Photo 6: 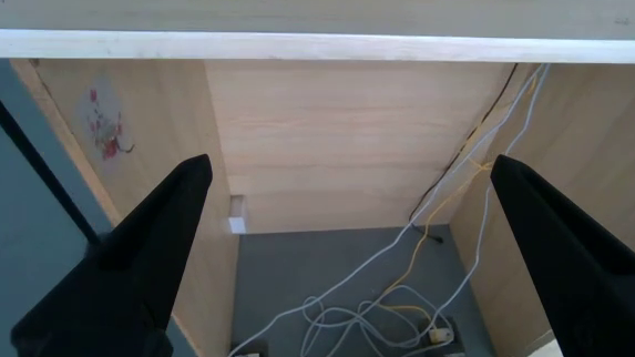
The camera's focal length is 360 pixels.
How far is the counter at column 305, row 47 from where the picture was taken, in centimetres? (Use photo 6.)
22.1 cm, roughly.

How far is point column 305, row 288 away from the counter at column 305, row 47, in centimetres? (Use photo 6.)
I'd say 101.3 cm.

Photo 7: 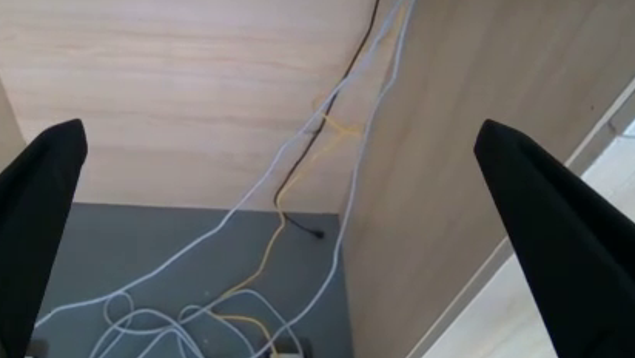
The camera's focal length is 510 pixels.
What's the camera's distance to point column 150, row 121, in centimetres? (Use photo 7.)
104.2 cm, roughly.

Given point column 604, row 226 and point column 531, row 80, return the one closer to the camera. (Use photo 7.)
Looks like point column 604, row 226.

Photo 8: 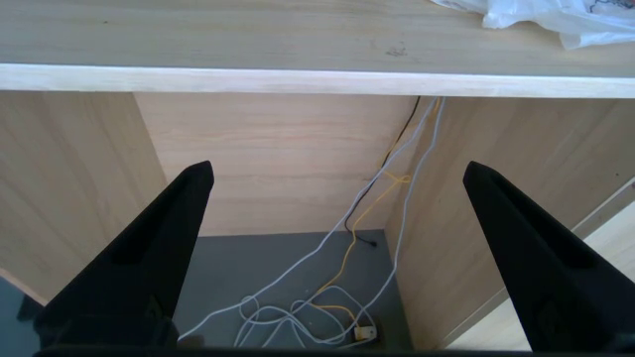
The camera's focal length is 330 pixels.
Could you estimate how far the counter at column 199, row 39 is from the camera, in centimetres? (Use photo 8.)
About 23.3 cm from the camera.

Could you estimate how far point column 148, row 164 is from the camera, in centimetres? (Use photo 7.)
Estimated at 114.4 cm.

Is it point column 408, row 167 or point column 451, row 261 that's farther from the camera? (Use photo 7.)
Point column 408, row 167 is further.

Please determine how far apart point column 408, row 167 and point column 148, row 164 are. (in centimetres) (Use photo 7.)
60.3 cm or so.

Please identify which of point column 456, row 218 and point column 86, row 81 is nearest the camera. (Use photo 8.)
Going with point column 86, row 81.

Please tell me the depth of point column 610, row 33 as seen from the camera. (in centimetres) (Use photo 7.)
Estimated at 44.2 cm.

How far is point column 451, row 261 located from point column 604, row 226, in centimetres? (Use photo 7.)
They're about 61.5 cm apart.

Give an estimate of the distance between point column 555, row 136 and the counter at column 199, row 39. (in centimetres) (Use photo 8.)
approx 53.4 cm

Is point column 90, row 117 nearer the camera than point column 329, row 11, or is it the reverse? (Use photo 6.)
point column 329, row 11

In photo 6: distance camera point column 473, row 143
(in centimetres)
The camera is 99.9 cm from point column 473, row 143.

